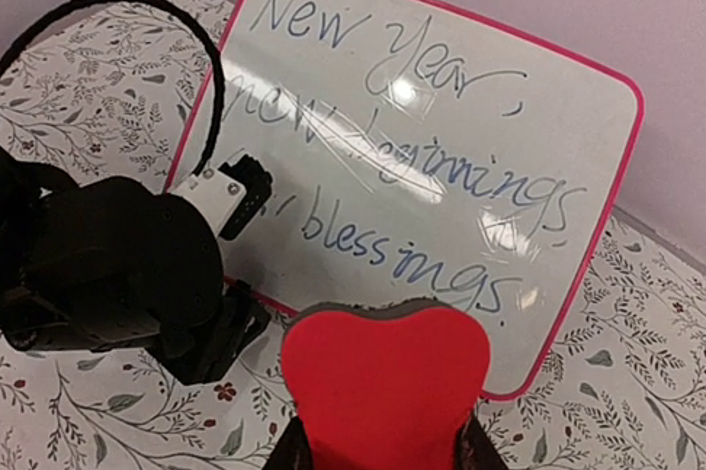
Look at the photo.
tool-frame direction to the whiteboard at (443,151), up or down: Down
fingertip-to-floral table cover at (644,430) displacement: Right 0.253 meters; down 0.290 meters; forward 0.182 meters
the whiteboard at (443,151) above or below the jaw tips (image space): Above
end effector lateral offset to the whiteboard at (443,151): Right 0.050 meters
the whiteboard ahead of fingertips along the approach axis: 0.282 meters
